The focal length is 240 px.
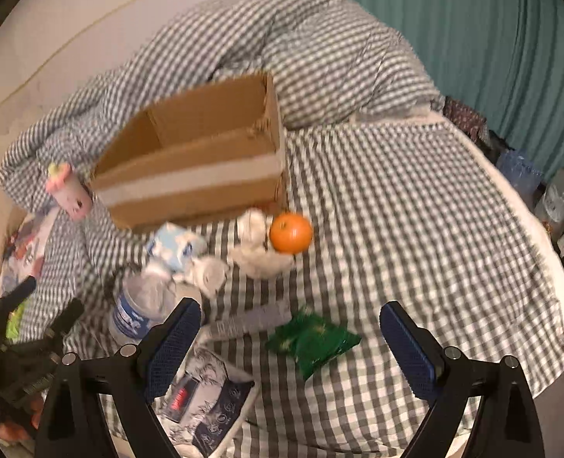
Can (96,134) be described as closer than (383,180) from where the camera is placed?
No

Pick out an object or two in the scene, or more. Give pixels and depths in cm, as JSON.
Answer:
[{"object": "patterned pouch", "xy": [210, 397], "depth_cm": 19.5}, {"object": "green snack packet", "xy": [317, 339], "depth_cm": 20.9}, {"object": "orange", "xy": [290, 233], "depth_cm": 27.8}, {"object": "flat grey strip", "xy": [253, 320], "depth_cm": 26.3}]

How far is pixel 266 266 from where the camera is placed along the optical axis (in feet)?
0.93

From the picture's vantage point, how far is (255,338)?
9.71 inches

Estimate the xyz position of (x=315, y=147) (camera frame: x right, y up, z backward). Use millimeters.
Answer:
(58, 144, -400)

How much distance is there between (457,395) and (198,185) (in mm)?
305

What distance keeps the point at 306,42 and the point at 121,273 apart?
527 mm

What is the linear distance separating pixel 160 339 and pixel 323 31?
522mm

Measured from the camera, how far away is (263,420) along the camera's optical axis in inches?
6.92

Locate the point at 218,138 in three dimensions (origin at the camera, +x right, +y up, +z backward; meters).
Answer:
(-0.068, 0.097, -0.235)

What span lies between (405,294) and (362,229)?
97 mm

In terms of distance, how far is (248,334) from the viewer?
0.25 meters

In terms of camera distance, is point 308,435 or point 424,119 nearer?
point 308,435

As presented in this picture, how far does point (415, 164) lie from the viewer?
1.066 ft

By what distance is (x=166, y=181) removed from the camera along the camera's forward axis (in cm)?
27.6

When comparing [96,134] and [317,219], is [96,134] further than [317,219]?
Yes

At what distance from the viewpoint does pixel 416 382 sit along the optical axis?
0.210 feet

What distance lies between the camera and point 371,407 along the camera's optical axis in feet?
0.56
